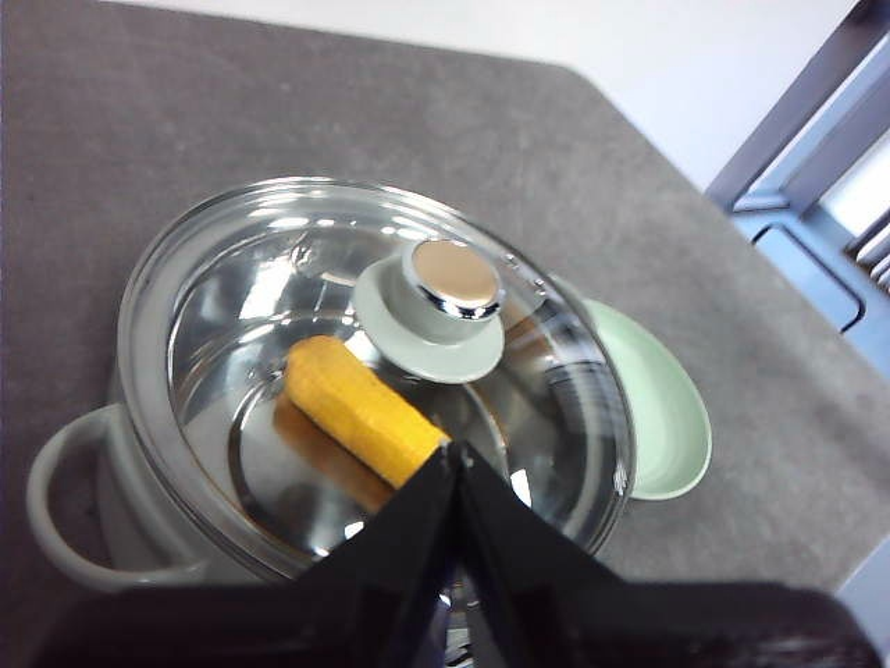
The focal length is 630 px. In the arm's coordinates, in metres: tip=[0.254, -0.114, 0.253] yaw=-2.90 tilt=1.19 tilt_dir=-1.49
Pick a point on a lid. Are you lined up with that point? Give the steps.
Lid: at (255, 272)
Where the gripper would land if it went straight down: below the picture
Offset right in the picture ≈ -0.062 m
Offset up in the picture ≈ 0.183 m
Picture right, in the arm's axes = (cos(yaw), sin(yaw)) = (cos(-2.90), sin(-2.90)) = (-0.971, -0.239)
Picture up, in the arm's axes = (-sin(yaw), cos(yaw)) = (0.239, -0.971)
Move = offset right * picture right + offset up * picture up = -0.062 * (-0.971, -0.239) + 0.183 * (0.239, -0.971) = (0.104, -0.163) m
Goal = tip + move = (0.254, -0.114) + (0.104, -0.163) = (0.358, -0.277) m
Distance to move = sqrt(0.104^2 + (-0.163)^2) = 0.193 m
Lined up (within 0.02 m)? 0.193 >= 0.02, so no
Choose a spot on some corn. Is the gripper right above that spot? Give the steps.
Corn: at (328, 383)
Where the gripper would land if it went straight down: below the picture
Offset right in the picture ≈ -0.012 m
Offset up in the picture ≈ 0.135 m
Picture right, in the arm's axes = (cos(yaw), sin(yaw)) = (cos(-2.90), sin(-2.90)) = (-0.971, -0.239)
Picture up, in the arm's axes = (-sin(yaw), cos(yaw)) = (0.239, -0.971)
Move = offset right * picture right + offset up * picture up = -0.012 * (-0.971, -0.239) + 0.135 * (0.239, -0.971) = (0.044, -0.128) m
Goal = tip + move = (0.254, -0.114) + (0.044, -0.128) = (0.298, -0.242) m
Distance to move = sqrt(0.044^2 + (-0.128)^2) = 0.135 m
Lined up (within 0.02 m)? 0.135 >= 0.02, so no
